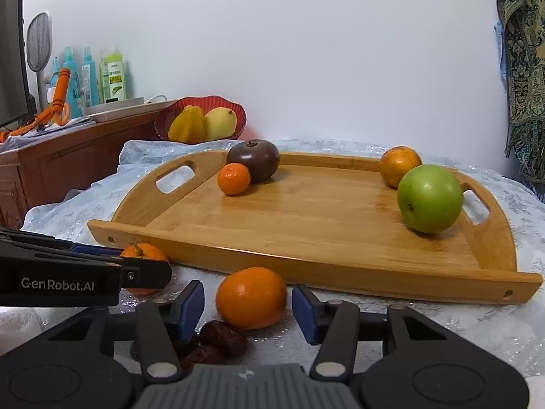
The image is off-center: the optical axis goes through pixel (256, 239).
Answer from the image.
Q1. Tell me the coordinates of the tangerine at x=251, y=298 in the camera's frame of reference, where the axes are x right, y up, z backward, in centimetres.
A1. (0.2, -4.2, -14.8)

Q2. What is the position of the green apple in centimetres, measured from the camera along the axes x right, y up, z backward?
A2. (13.9, 1.7, -18.9)

